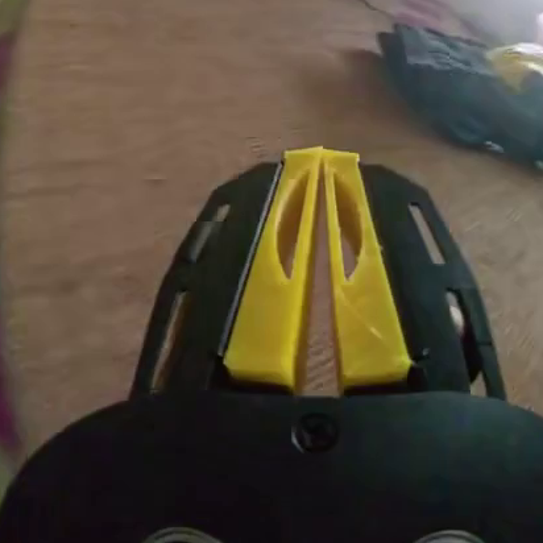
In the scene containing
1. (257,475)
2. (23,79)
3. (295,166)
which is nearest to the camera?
(257,475)

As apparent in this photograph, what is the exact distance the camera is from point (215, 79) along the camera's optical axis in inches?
17.17

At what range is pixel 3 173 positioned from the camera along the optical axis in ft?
0.925

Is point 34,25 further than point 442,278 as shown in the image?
Yes

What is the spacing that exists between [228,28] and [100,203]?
41.6 cm

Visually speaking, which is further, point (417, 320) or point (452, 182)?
point (452, 182)

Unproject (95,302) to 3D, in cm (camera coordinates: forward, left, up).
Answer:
(26.0, 12.5, -2.8)

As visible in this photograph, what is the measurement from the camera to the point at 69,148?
12.48 inches

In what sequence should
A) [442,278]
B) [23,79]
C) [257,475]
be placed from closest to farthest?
[257,475]
[442,278]
[23,79]

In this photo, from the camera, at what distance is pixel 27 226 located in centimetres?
26.9

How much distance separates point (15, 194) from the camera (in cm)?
27.7

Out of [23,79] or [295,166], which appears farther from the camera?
[23,79]

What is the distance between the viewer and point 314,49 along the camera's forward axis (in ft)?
1.837

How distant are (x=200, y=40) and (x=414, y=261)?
21.34 inches

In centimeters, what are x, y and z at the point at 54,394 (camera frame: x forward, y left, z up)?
(22.0, 13.7, -8.6)

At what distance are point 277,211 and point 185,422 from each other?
57mm

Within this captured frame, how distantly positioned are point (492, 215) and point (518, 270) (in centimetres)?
8.9

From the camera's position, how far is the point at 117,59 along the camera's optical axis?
0.407m

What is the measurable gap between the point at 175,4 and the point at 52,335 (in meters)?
0.580

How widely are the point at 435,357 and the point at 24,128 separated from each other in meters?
0.397

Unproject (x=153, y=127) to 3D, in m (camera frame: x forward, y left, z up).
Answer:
(0.362, 0.128, 0.143)

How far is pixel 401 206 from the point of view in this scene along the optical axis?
9.4cm

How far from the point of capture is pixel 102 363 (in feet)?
0.789
